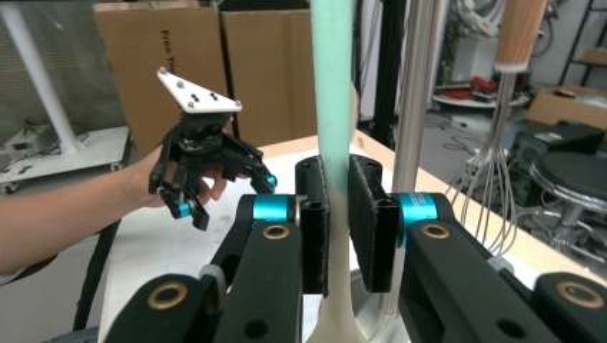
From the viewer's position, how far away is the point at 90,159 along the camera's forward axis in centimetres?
212.6

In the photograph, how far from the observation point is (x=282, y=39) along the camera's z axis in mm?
1990

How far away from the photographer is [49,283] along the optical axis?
4.152 ft

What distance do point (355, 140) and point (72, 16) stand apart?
2.584 m

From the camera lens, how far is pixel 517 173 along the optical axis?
5.268 ft

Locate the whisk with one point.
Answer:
(494, 177)

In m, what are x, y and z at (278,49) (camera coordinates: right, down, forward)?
(-0.161, -0.789, 2.008)

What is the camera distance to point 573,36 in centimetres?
276.0

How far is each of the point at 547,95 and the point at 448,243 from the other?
120.87 inches

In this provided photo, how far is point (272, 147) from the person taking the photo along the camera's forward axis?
785mm

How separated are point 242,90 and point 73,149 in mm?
1312

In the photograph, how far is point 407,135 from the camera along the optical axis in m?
0.236

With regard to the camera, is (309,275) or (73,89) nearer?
(309,275)

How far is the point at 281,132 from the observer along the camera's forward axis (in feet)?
7.507

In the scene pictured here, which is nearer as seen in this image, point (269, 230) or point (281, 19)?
point (269, 230)

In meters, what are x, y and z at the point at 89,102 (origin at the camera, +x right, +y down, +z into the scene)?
(-1.778, -0.574, 2.568)

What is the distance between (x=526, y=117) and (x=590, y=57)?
658mm

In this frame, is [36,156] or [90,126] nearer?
[36,156]
